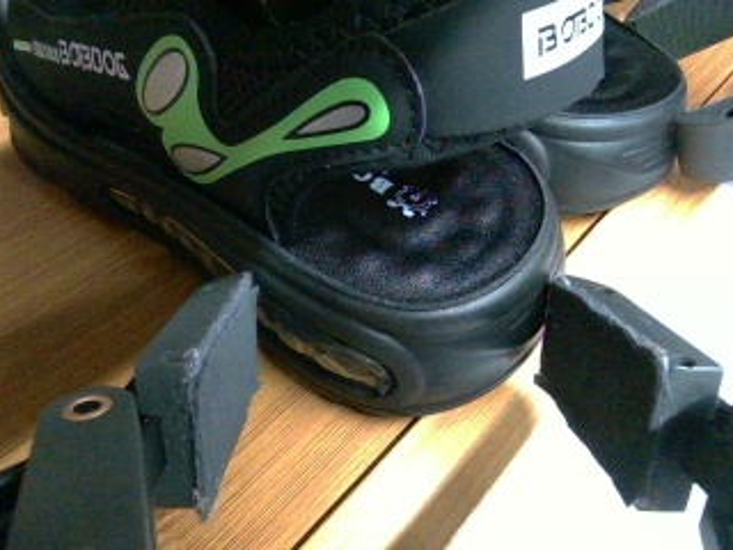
camera proximity pixel (227, 342) vs pixel (99, 136): pixel (227, 342)
pixel (28, 438) camera range (centimetres): 10.6
camera range gap pixel (688, 331) over pixel (427, 374) (centimetres): 3.6
distant one of pixel (679, 234), pixel (140, 90): pixel (679, 234)
Distance (pixel (140, 90), pixel (99, 136)) (centimetres): 2.2
point-to-point distance pixel (427, 374)–pixel (688, 331) (centimetres): 8.2
